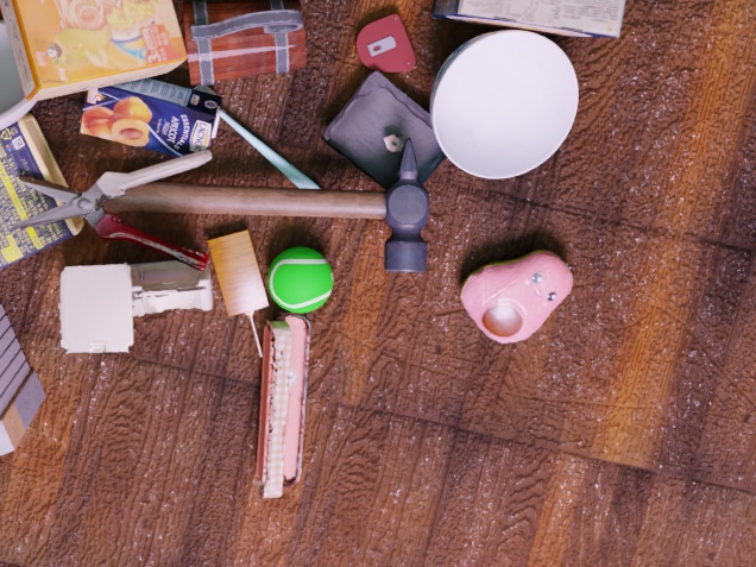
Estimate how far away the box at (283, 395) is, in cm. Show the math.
Edge pixels: (287, 315), (279, 497)
True size parallel to the image plane ≈ 18.5 cm
Size in pixels = √((287 − 279)² + (497 − 315)²) = 182 px
Focal length ≈ 1090 px
Depth = focal length × true size ÷ size in pixels = 1090 × 18.5 ÷ 182 = 110.8 cm
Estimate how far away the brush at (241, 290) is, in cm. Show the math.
Edge pixels: (225, 235), (254, 337)
True size parallel to the image plane ≈ 10.8 cm
Size in pixels = √((254 − 225)² + (337 − 235)²) = 106 px
Depth = focal length × true size ÷ size in pixels = 1090 × 10.8 ÷ 106 = 111.1 cm
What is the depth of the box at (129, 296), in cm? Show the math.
Edge pixels: (58, 311), (213, 302)
True size parallel to the image plane ≈ 14.5 cm
Size in pixels = √((213 − 58)² + (311 − 302)²) = 155 px
Depth = focal length × true size ÷ size in pixels = 1090 × 14.5 ÷ 155 = 102.0 cm
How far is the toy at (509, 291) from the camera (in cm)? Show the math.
Edge pixels: (477, 326), (559, 256)
True size parallel to the image plane ≈ 10.8 cm
Size in pixels = √((559 − 477)² + (326 − 256)²) = 108 px
Depth = focal length × true size ÷ size in pixels = 1090 × 10.8 ÷ 108 = 109.0 cm
